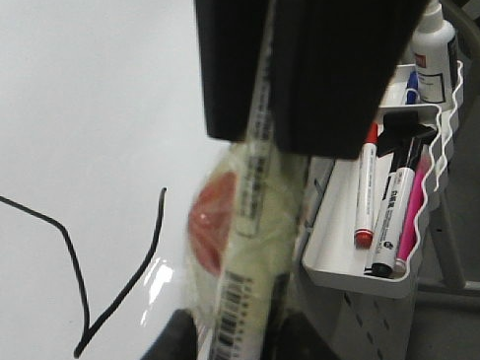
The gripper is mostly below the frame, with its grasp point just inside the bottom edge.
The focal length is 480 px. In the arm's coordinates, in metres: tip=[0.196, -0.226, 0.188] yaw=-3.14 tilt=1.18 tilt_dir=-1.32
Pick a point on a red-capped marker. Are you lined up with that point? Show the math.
Red-capped marker: at (365, 217)
Going straight down, the gripper lands at: (235, 343)
Error right in the picture ~ -0.003 m
Error up in the picture ~ 0.226 m
Picture right, in the arm's axes = (cos(yaw), sin(yaw)) = (cos(-3.14), sin(-3.14)) = (-1.000, -0.002)
Picture up, in the arm's axes = (-sin(yaw), cos(yaw)) = (0.002, -1.000)
Move = error right * picture right + error up * picture up = -0.003 * (-1.000, -0.002) + 0.226 * (0.002, -1.000) = (0.003, -0.226) m
New position = tip + move = (0.196, -0.226) + (0.003, -0.226) = (0.199, -0.452) m
Length of the move = sqrt(0.003**2 + (-0.226)**2) = 0.226 m
Lined up (within 0.02 m)? 0.226 >= 0.02, so no
